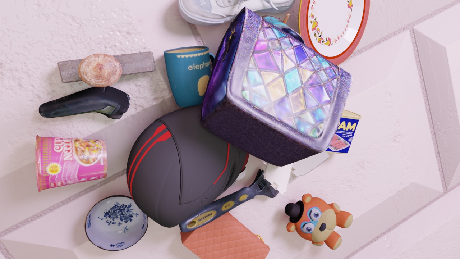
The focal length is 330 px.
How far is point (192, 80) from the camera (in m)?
0.584
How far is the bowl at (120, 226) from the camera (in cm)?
64.4
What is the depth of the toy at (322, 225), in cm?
77.9
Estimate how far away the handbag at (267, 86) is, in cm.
53.3
